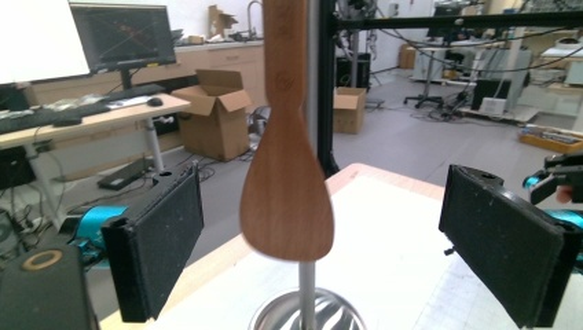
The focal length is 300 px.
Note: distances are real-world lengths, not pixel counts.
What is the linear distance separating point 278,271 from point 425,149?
2.449 m

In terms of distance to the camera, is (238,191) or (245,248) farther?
(238,191)

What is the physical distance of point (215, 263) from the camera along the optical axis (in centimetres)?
48.8

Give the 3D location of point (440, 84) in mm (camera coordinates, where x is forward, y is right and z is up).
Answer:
(5130, 2571, 1390)

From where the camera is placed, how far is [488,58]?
3.484m

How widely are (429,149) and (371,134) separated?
0.583 m

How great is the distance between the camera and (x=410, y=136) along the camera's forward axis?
9.382 feet

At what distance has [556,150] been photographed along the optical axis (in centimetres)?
244.5

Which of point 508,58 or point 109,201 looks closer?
point 109,201

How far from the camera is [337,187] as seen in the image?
70.7cm

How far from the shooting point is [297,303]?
40.4 cm

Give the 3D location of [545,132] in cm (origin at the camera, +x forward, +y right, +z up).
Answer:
(265.2, 227.1, 29.0)

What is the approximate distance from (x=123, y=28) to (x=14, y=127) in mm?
731

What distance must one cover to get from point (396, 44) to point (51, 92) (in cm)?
588.3

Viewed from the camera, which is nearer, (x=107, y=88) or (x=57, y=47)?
(x=57, y=47)

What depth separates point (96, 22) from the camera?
4.844 feet

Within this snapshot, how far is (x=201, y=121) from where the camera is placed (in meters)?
2.375
